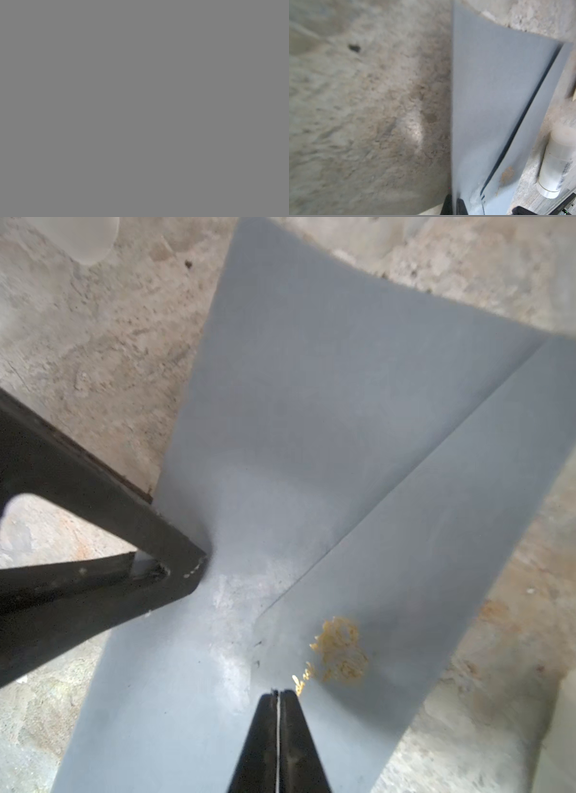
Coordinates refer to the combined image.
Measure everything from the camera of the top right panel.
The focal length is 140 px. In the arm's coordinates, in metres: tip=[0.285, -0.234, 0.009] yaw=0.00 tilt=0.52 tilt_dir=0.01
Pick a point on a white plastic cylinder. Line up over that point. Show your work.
White plastic cylinder: pixel (556, 162)
Spot straight below the gripper: (446, 197)
Gap right in the image: about 0.123 m
Gap up in the image: about -0.012 m, after correcting for the viewing angle (in raw pixels, the point is above the landing spot)
Image right, in the arm's axes = (cos(yaw), sin(yaw)) = (cos(0.00), sin(0.00)) = (1.000, 0.000)
Image up, in the arm's axes = (-sin(yaw), cos(yaw)) = (0.000, 1.000)
Move = gap right * image right + gap up * image up = 0.123 * (1.000, 0.000) + (-0.012) * (0.000, 1.000) = (0.123, -0.012) m
Goal = tip + move = (0.285, -0.234) + (0.123, -0.012) = (0.408, -0.246) m
Distance to move = sqrt(0.123^2 + (-0.012)^2) = 0.124 m
Lined up before the move (within 0.02 m)? 0.124 >= 0.02, so no
